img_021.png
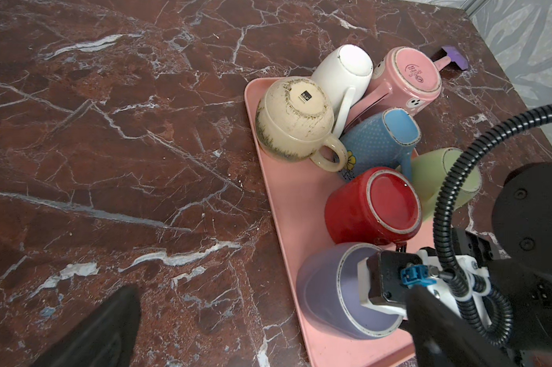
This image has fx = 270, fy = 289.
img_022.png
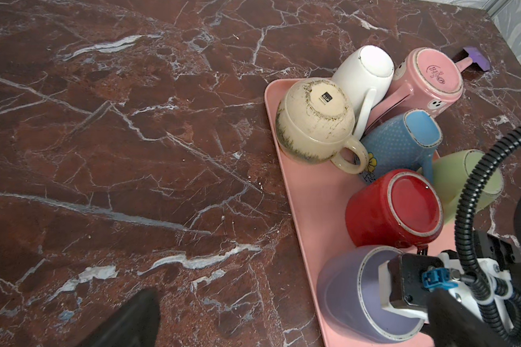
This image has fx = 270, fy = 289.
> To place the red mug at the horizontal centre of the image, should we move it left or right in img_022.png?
left
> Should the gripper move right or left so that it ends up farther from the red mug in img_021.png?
left
